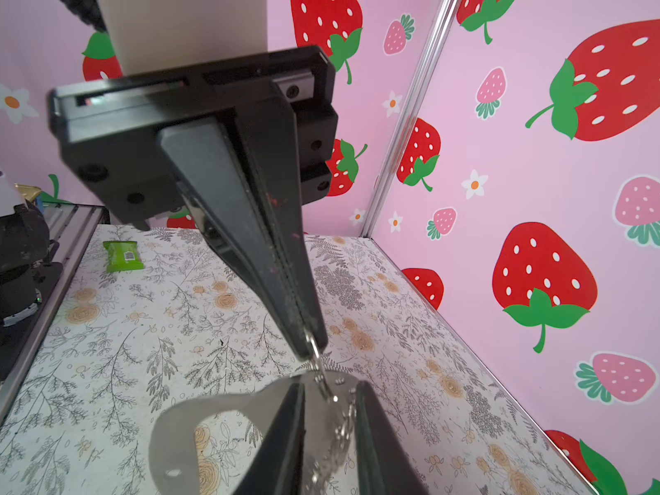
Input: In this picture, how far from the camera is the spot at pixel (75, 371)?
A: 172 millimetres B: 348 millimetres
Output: B
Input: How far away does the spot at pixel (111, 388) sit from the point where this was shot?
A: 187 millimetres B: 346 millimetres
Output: B
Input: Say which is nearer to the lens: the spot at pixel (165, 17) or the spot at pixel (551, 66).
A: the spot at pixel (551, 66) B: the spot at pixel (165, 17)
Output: B
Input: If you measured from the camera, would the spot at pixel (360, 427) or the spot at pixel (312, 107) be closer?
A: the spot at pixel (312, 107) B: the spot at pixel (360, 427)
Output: B
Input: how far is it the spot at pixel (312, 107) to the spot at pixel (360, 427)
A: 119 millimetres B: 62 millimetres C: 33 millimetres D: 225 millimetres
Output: A
